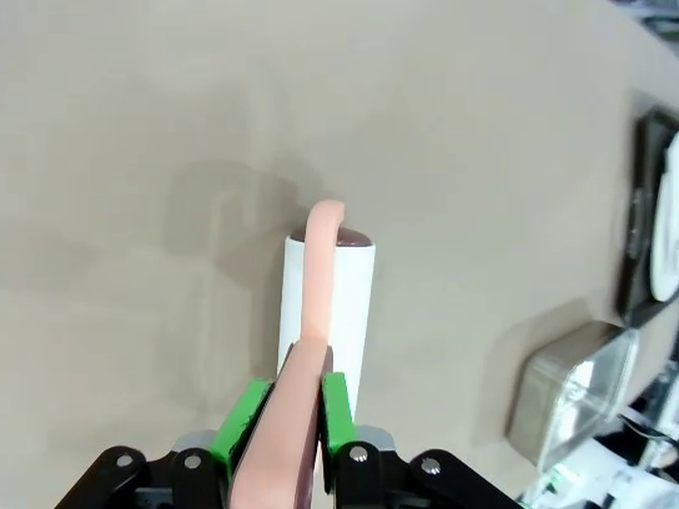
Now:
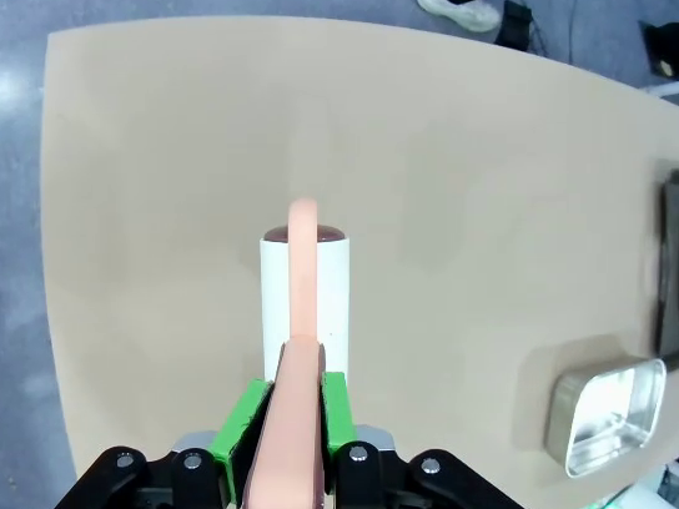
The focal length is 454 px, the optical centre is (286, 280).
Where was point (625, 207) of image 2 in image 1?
[606, 146]
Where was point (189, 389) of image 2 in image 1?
[26, 469]
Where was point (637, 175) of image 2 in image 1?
[617, 107]
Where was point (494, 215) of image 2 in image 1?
[471, 153]
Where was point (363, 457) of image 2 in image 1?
on the gripper
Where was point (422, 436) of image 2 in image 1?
hidden
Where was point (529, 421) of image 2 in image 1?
[493, 413]
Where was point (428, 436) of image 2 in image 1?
hidden
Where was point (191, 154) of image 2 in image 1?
out of view
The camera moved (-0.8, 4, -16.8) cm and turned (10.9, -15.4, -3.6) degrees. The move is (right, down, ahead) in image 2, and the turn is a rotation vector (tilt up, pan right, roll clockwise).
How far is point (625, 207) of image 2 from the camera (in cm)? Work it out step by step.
Same point in image 1: (606, 146)
Lens distortion: too large to triangulate
Depth ≈ 44.9 cm
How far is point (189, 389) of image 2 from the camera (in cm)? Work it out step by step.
Same point in image 1: (26, 469)
Lens distortion: too large to triangulate
Depth ≈ 38.1 cm
